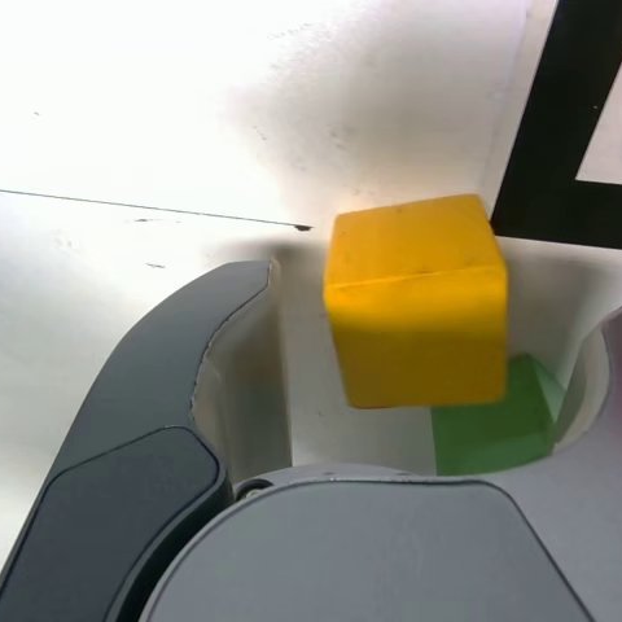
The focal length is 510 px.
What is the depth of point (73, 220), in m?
0.162
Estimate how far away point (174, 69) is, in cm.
13.0
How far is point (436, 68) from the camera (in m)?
0.119
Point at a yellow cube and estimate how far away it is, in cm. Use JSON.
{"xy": [419, 298], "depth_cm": 10.9}
